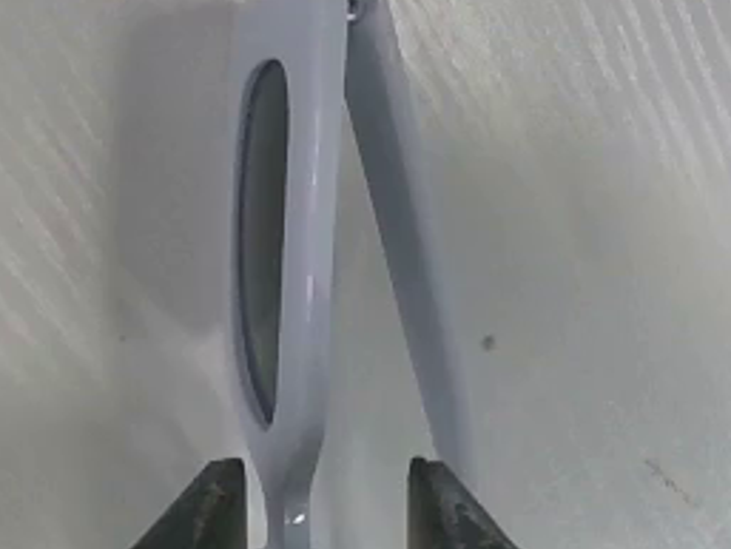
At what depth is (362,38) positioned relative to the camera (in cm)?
17.3

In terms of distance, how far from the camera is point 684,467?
0.216 meters

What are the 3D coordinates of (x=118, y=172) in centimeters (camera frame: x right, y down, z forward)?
(-3.7, -1.5, 16.7)

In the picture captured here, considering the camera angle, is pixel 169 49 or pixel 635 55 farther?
pixel 635 55

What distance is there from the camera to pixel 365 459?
0.623 feet

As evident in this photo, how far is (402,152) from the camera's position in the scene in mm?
178

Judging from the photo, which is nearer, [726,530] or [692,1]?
[692,1]

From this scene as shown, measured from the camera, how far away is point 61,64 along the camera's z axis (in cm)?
16.2

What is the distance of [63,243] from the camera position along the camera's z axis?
16.6 cm

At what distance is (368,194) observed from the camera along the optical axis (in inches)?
7.20

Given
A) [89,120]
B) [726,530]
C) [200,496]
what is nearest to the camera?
[200,496]

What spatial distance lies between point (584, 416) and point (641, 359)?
1.5 centimetres

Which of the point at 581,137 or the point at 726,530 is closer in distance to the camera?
the point at 581,137

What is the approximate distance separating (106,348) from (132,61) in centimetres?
4.3

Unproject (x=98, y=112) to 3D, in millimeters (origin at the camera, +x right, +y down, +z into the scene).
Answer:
(-40, -24, 165)

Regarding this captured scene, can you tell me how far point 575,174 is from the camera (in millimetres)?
196

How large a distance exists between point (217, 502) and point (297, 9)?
71mm

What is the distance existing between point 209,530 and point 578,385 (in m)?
0.105

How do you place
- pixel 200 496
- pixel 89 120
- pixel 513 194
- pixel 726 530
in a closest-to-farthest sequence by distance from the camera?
pixel 200 496 → pixel 89 120 → pixel 513 194 → pixel 726 530

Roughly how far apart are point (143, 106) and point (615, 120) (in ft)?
0.271

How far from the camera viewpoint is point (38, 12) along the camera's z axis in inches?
6.30

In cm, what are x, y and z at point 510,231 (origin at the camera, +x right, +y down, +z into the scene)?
(2.5, -0.7, 19.4)

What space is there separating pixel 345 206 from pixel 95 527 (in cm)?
6.5
